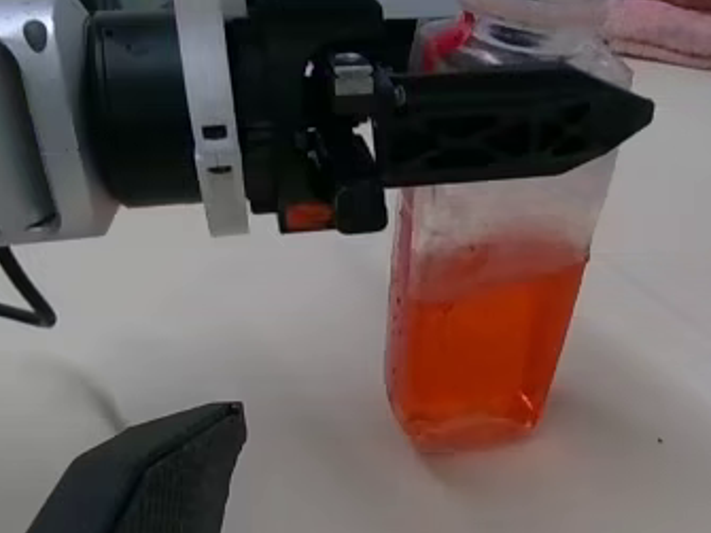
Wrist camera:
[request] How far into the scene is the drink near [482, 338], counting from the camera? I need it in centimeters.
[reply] 27.7 cm
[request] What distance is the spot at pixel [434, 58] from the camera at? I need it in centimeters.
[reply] 22.0 cm
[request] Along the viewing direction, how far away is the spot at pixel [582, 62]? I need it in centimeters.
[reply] 22.5 cm
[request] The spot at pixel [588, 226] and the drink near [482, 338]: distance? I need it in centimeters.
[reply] 5.2 cm
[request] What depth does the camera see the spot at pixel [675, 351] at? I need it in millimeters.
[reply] 327 mm
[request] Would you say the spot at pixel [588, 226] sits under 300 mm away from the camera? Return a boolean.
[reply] true
